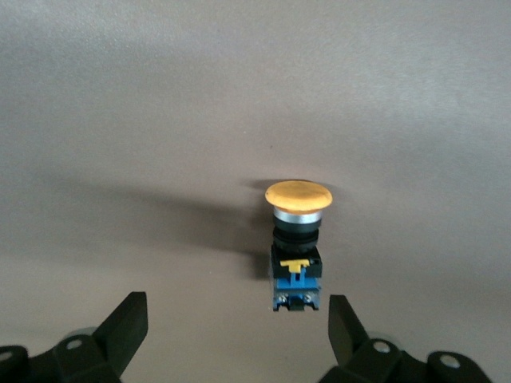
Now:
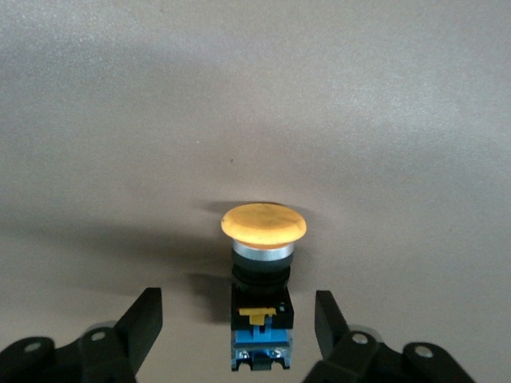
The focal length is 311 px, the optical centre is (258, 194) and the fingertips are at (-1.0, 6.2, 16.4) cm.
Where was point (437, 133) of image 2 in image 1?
[439, 121]
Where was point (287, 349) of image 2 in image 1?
[317, 293]
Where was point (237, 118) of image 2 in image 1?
[274, 112]
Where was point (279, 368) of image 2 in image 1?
[310, 309]
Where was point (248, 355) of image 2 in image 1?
[286, 299]
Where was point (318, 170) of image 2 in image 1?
[340, 153]
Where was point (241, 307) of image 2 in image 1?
[281, 260]
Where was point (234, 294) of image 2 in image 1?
[274, 252]
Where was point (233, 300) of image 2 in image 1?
[274, 256]
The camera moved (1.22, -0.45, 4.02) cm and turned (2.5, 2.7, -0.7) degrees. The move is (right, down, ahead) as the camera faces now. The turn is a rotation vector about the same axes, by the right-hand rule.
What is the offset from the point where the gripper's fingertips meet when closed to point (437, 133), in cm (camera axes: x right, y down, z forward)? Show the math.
In image 1: (439, 121)
Lens distortion: small
With the camera's turn undone = (439, 121) rotated by (-2.5, -2.7, 0.7) degrees = (419, 139)
Disparity in x = 419 - 437 = -18 px
Pixels from centre = 419 - 258 = 161 px
Depth = (focal length * move right - pixels from centre * move ahead) / disparity = (311 * 1.22 - 161 * 4.02) / (-18) = (379.42 - 647.22) / (-18) = -267.8 / (-18) = 14.9 cm
Right of the camera = (x - centre x) * depth / focal length = (437 - 258) * 14.9 / 311 = 8.6 cm
Down from the camera = (y - centre y) * depth / focal length = (133 - 194) * 14.9 / 311 = -2.9 cm
From the fingertips = (right, down, depth) - fingertips = (8.6, -2.9, 14.9) - (-1.0, 6.2, 16.4) = (9.6, -9.1, -1.5) cm
Between the fingers? no
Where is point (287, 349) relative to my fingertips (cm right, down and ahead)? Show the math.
In image 1: (317, 293)
Lens distortion: small
With the camera's turn undone = (317, 293) rotated by (-2.5, -2.7, 0.7) degrees = (301, 308)
Disparity in y = 308 - 349 = -41 px
Pixels from centre = 308 - 194 = 114 px
Depth = (focal length * move down - pixels from centre * move ahead) / disparity = (311 * (-0.45) - 114 * 4.02) / (-41) = (-139.95 - 458.28) / (-41) = -598.23 / (-41) = 14.6 cm
Right of the camera = (x - centre x) * depth / focal length = (287 - 258) * 14.6 / 311 = 1.4 cm
Down from the camera = (y - centre y) * depth / focal length = (349 - 194) * 14.6 / 311 = 7.3 cm
From the fingertips = (right, down, depth) - fingertips = (1.4, 7.3, 14.6) - (-1.0, 6.2, 16.4) = (2.4, 1.1, -1.8) cm
Between the fingers? maybe
